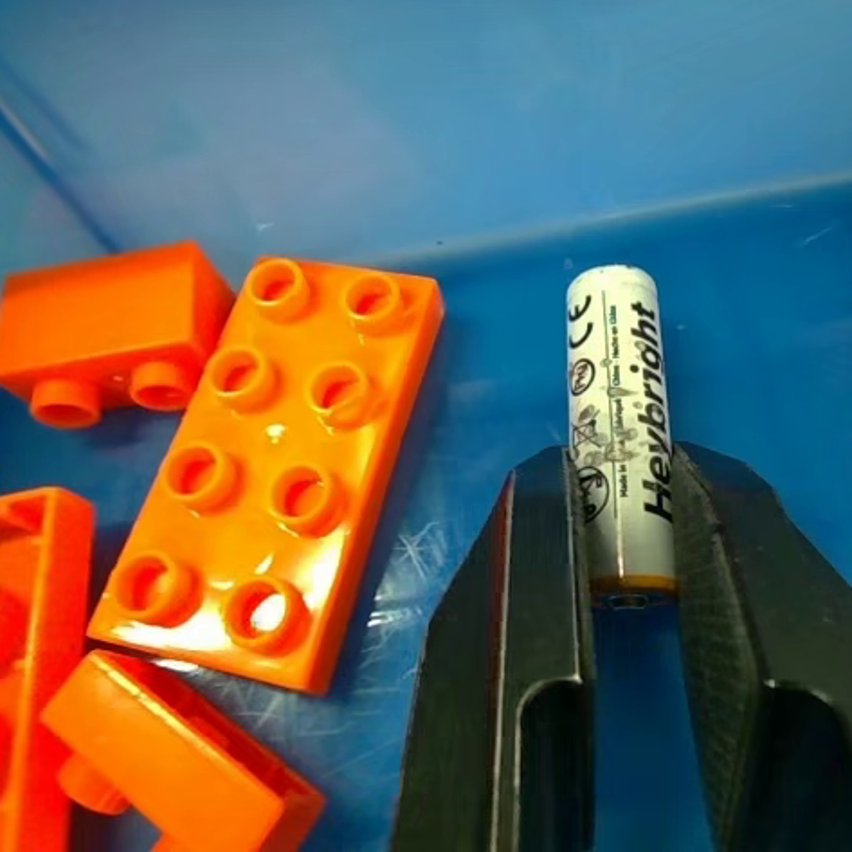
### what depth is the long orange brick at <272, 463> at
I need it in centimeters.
9.8

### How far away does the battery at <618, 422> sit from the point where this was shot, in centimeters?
9.7

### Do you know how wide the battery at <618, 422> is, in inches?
0.5

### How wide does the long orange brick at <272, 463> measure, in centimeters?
3.1

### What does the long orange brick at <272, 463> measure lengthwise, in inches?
2.4

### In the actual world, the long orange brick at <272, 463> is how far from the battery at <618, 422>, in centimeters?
4.8

